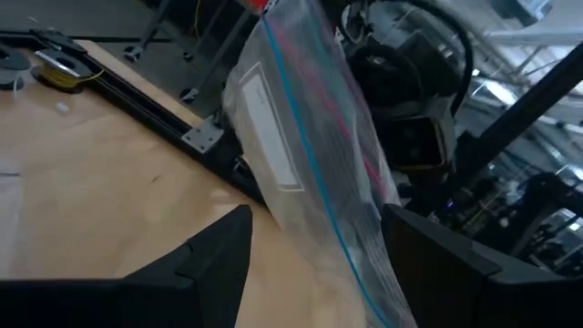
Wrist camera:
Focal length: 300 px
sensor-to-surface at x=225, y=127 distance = 598mm
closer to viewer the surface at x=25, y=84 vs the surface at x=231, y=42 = The surface at x=25, y=84
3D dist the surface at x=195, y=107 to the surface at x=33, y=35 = 2089mm
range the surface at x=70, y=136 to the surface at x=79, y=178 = 83mm
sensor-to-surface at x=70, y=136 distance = 399mm
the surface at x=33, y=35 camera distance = 481mm
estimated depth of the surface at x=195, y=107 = 2509mm
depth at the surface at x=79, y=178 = 356mm
